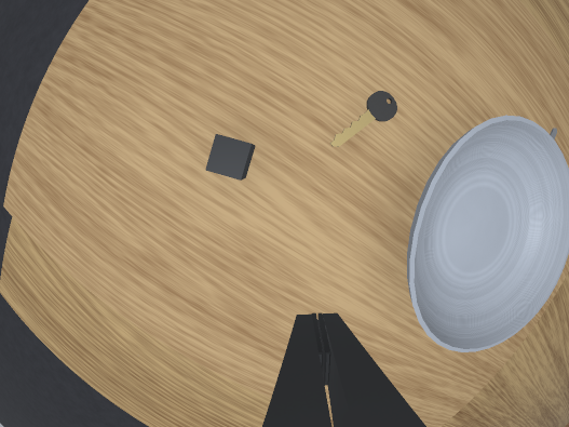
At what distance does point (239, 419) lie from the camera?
21.2 centimetres

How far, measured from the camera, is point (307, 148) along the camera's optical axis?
166mm

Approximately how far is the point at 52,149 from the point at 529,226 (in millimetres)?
396

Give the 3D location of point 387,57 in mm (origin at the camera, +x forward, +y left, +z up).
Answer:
(154, -67, 104)

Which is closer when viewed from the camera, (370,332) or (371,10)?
(371,10)

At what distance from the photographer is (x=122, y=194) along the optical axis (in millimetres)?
170

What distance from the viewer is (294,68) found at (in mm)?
156

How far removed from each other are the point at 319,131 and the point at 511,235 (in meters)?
0.180

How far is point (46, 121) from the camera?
0.516ft

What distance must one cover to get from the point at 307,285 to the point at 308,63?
0.147m

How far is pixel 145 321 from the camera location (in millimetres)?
189

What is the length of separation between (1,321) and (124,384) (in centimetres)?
188.0

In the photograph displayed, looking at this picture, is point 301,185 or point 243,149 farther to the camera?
point 301,185

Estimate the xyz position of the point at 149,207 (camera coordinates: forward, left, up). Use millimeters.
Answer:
(172, 92, 5)

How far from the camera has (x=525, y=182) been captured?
6.19 inches

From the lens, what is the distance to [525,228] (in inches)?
6.60

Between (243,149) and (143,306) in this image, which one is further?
(143,306)
